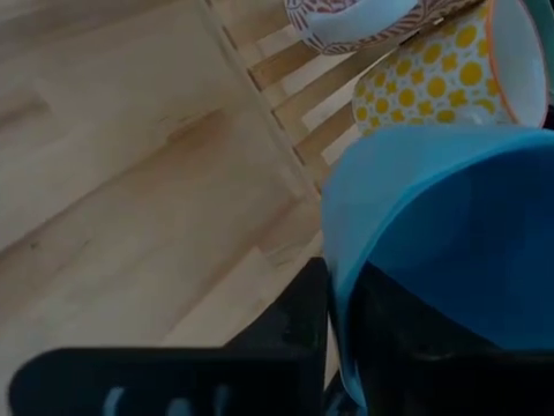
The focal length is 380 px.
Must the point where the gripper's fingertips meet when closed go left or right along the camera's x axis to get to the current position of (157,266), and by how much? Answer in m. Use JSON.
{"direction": "left", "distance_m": 0.126}

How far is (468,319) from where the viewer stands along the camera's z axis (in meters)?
0.14

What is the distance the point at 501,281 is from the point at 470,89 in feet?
0.36

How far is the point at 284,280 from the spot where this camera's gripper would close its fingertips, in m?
0.32

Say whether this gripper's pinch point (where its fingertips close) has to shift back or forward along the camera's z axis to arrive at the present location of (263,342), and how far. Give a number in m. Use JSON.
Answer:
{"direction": "back", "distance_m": 0.048}

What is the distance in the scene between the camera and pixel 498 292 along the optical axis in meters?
0.14

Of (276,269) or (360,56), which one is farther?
(276,269)

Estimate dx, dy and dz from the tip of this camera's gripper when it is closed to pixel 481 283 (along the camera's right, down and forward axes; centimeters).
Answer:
(6.7, 1.2, 4.1)

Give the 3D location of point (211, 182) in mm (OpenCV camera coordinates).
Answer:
(-65, -26, 386)

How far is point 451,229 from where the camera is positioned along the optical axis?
6.23 inches

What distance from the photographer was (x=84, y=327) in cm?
30.7

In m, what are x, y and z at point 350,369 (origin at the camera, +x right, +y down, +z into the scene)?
(0.019, 0.041, 0.092)

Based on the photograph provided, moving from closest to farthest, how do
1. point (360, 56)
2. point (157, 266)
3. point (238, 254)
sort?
point (360, 56) < point (157, 266) < point (238, 254)

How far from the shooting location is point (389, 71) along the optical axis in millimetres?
243

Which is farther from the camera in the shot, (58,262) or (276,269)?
(276,269)

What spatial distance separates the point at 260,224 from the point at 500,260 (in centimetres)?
28.8

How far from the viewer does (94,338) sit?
309mm

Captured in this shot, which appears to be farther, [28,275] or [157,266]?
[157,266]

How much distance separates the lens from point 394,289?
0.08 m

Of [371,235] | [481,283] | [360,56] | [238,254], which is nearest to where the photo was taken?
[371,235]

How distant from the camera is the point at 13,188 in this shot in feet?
0.96

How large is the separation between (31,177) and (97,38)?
0.438 ft

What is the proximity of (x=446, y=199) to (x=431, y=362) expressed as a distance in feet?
0.38

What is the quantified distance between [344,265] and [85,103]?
0.31 meters

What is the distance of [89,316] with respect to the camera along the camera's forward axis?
30.9cm

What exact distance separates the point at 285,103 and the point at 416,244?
0.425ft

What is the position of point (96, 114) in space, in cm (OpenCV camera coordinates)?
(-15.3, -7.9, 33.1)
